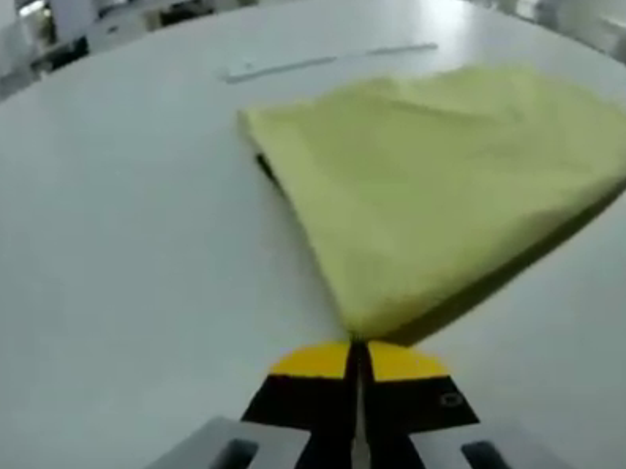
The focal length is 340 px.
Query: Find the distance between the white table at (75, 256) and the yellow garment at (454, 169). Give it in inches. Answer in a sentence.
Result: I get 9.8 in.
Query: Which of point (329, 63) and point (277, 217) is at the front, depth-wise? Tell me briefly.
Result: Closer: point (277, 217)
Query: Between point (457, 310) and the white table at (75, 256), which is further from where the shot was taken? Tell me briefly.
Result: the white table at (75, 256)
